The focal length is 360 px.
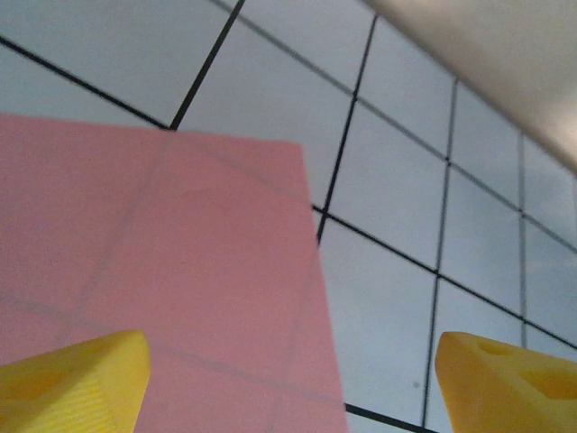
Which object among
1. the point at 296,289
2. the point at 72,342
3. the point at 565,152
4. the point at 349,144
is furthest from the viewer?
the point at 565,152

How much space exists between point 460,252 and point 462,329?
57 mm

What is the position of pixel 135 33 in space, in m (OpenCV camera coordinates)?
(-0.082, -0.100, 0.192)

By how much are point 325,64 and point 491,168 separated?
186 millimetres

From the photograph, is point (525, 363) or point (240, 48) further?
point (240, 48)

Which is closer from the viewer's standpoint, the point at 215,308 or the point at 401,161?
the point at 215,308

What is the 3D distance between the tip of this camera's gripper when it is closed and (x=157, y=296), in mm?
90

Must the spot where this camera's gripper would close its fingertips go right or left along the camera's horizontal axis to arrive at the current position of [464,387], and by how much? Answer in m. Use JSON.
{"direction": "right", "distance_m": 0.039}

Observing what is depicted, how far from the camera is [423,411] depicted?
213 mm

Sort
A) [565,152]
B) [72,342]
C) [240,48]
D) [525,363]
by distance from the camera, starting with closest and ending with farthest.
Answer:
1. [525,363]
2. [72,342]
3. [240,48]
4. [565,152]

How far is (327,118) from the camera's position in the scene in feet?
0.797

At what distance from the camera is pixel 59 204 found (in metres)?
0.153

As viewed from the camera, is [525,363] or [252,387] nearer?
[525,363]

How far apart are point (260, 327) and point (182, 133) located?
0.109m

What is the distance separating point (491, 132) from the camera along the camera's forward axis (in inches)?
13.50

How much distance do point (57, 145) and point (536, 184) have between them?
40.7 cm

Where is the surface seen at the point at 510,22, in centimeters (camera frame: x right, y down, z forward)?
(19.5, -17.1, 30.8)

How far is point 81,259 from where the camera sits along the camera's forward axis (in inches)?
5.94

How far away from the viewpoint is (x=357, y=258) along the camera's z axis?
0.729ft

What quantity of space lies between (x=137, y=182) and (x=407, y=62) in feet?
0.828

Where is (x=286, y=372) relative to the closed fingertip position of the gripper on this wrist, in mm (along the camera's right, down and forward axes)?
(-2, 43, 86)

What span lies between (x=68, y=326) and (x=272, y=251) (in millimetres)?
99

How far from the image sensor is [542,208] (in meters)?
0.349

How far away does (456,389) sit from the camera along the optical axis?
8.5cm

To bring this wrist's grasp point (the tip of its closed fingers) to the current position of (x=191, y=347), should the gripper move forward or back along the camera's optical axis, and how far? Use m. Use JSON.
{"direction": "forward", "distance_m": 0.068}

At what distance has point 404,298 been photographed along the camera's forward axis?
231 mm

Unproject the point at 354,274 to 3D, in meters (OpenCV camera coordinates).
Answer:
(0.041, 0.034, 0.217)
